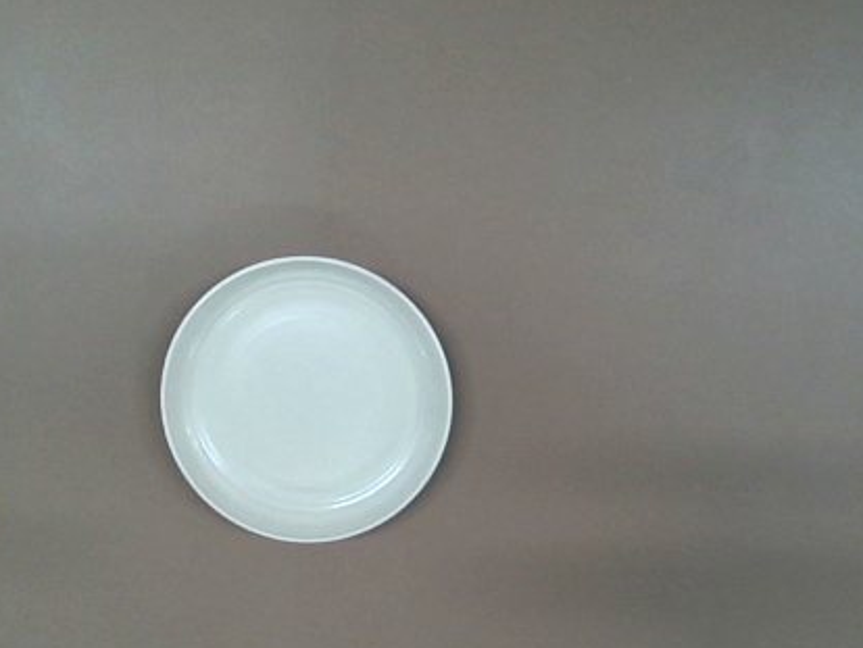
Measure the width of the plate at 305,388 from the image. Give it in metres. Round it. 0.20 m.
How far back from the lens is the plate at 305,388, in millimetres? 569 mm.
